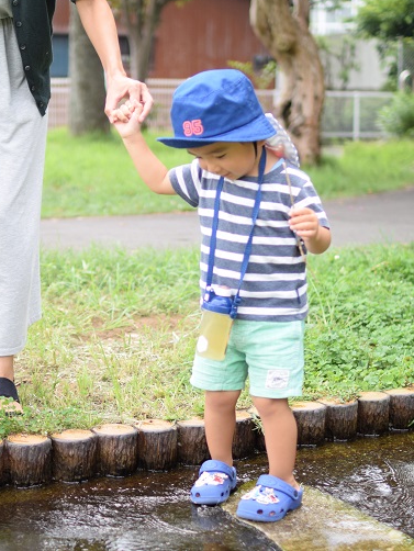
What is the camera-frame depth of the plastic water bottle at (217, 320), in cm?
275.2
